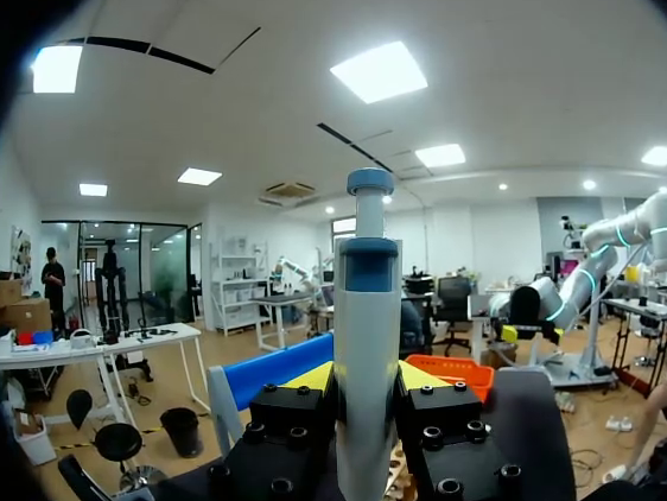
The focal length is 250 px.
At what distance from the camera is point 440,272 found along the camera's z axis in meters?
5.088

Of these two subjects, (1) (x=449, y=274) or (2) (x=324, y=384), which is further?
(1) (x=449, y=274)

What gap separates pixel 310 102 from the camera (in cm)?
203.2

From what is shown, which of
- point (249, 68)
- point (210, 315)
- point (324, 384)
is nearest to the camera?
point (324, 384)

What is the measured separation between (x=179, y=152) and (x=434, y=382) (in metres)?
3.438

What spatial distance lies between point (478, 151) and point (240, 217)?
4.523 meters

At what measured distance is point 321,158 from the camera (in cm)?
326.9

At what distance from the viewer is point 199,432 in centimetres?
130.8

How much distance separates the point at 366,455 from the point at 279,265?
9.996 ft

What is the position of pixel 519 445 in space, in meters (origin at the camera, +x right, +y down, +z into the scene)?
(0.386, 0.418, 0.302)

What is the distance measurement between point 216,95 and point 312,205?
11.564 ft

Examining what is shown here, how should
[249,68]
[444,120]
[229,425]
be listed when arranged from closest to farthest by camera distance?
[229,425], [249,68], [444,120]

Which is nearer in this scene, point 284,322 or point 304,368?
point 304,368

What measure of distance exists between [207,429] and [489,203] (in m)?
5.857

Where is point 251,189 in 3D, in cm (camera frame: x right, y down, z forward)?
(-148.7, -110.0, 426.5)

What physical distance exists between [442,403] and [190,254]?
638.9 cm

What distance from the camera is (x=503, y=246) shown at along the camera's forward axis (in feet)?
14.331

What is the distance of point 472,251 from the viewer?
186.74 inches

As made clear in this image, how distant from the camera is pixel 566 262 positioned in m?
3.445

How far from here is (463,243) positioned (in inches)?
190.78

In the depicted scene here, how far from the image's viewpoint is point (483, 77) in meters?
1.439

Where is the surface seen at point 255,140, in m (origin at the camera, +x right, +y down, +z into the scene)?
(-0.927, -1.278, 2.647)

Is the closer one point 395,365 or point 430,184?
point 395,365
